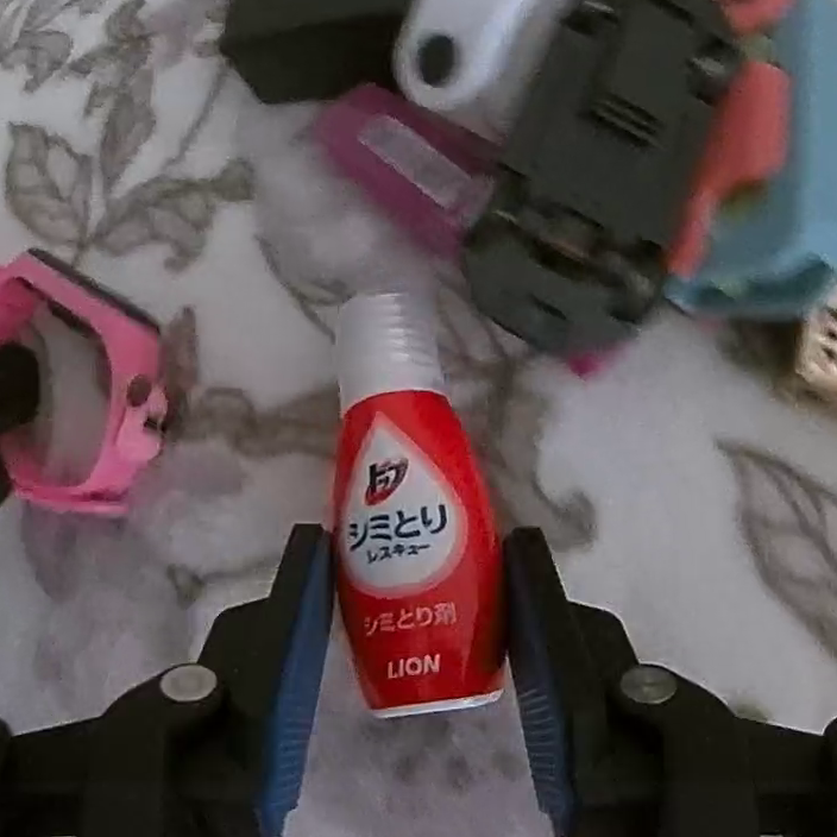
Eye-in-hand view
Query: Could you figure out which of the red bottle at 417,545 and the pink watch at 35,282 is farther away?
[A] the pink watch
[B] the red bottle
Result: [A]
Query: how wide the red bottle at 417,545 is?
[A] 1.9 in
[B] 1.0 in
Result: [B]
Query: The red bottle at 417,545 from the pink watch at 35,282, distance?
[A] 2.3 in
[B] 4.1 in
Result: [B]
